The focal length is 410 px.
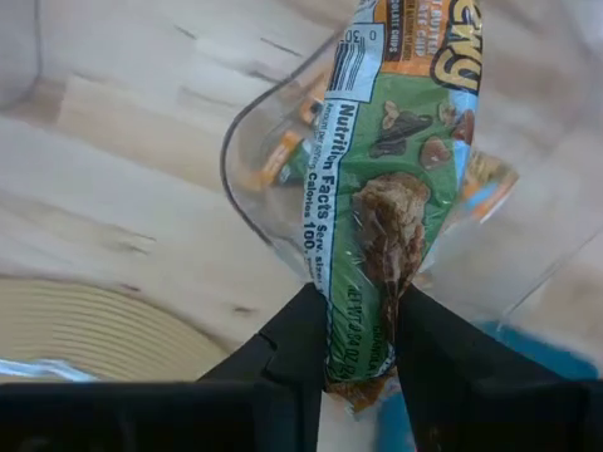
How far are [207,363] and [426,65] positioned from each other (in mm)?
255

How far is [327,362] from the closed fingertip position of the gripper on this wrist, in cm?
2.1

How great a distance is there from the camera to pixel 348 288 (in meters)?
0.095

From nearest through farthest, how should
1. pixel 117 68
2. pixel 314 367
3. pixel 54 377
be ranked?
pixel 314 367 → pixel 117 68 → pixel 54 377

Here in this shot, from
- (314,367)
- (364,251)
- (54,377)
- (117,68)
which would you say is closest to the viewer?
(314,367)

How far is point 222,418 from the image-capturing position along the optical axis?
3.6 centimetres

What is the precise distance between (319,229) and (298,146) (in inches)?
7.04

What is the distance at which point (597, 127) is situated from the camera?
28.9cm

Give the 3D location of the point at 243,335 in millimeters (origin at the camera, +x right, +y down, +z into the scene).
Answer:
(-41, 78, 292)

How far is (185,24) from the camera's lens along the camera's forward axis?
9.97 inches

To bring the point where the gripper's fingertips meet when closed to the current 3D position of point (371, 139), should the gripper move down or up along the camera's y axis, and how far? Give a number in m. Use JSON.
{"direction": "up", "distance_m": 0.040}

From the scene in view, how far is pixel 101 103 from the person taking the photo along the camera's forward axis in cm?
25.7

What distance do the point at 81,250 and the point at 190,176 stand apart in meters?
0.087

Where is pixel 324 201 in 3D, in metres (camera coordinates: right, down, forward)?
(0.006, -0.006, 0.101)

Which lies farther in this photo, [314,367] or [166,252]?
[166,252]

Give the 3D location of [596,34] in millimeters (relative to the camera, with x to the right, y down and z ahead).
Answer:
(206, -134, 277)

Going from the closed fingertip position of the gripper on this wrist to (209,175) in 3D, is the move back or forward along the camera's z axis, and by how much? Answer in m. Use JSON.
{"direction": "forward", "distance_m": 0.162}

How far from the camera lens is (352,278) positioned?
0.095 metres

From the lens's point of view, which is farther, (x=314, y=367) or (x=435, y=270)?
(x=435, y=270)

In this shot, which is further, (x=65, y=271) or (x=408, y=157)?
(x=65, y=271)

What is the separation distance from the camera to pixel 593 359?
1.065ft

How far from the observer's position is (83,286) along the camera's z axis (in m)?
0.274

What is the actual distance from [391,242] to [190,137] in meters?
0.204

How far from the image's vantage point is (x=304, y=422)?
64 mm

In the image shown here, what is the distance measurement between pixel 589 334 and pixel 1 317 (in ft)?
1.427

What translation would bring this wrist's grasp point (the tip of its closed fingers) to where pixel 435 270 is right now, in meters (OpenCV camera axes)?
(0.084, 0.013, 0.188)

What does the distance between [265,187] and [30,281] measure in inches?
6.49
